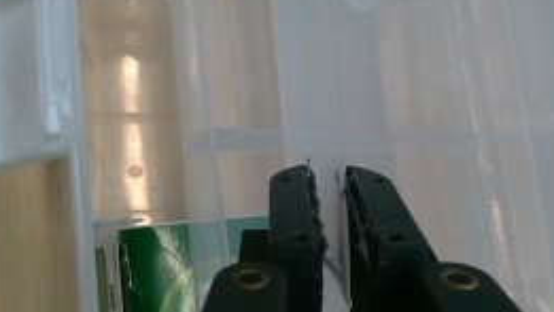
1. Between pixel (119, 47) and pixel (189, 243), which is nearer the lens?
pixel (189, 243)
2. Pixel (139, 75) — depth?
Estimated at 27.3 cm.
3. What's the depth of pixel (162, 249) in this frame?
Roughly 17.2 cm from the viewpoint.
